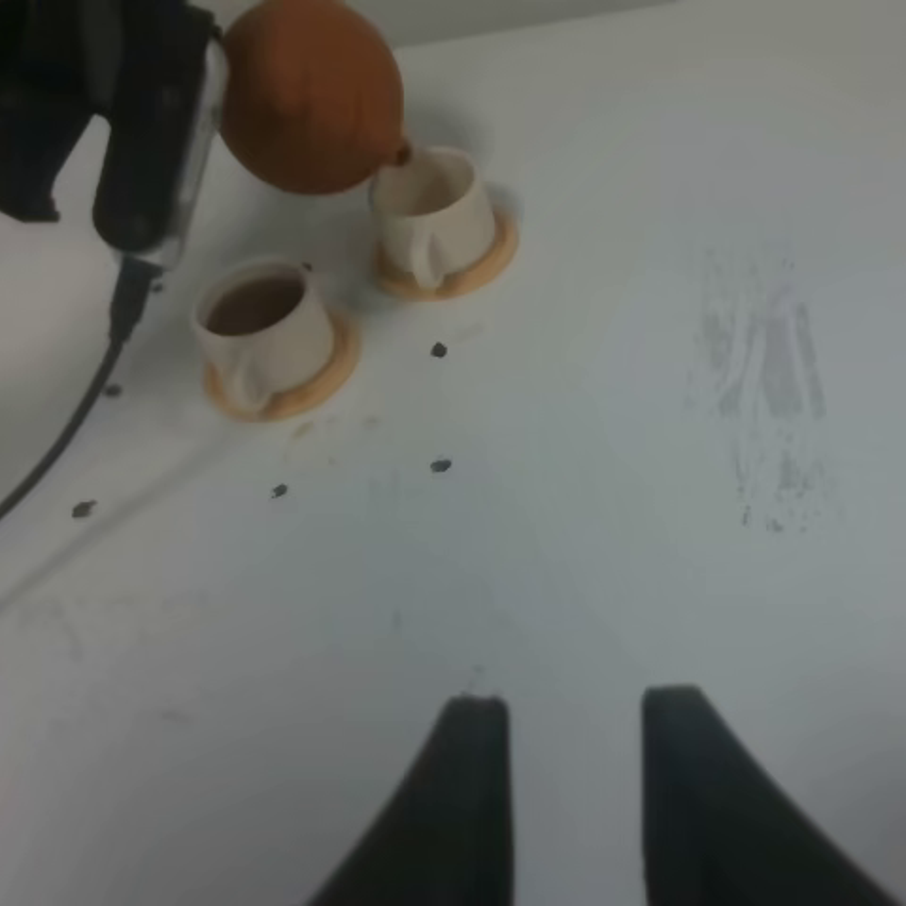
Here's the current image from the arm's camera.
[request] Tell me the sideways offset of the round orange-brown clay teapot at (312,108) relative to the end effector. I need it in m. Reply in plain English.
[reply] In the left-right direction, the round orange-brown clay teapot at (312,108) is displaced from the claw by 0.082m to the left.
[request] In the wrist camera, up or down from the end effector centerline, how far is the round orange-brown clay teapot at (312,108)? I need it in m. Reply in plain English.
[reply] The up/down move of the end effector in its own frame that lines it up with the round orange-brown clay teapot at (312,108) is 0.032m up.
